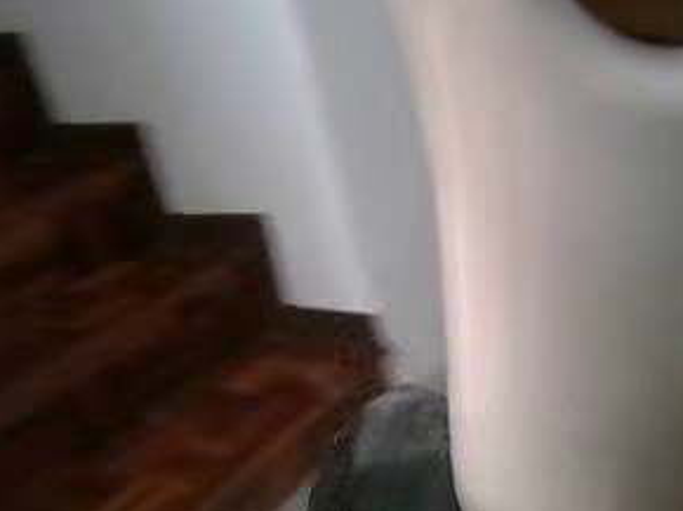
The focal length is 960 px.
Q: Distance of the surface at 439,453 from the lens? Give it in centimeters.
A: roughly 8.2 centimeters
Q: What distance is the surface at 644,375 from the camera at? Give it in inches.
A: roughly 2.4 inches
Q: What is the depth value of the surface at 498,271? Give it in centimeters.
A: roughly 6.1 centimeters
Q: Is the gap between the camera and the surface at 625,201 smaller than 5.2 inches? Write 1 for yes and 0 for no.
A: 1
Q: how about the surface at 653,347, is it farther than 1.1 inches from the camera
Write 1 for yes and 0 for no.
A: 1
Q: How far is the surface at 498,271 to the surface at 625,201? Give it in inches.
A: roughly 0.4 inches
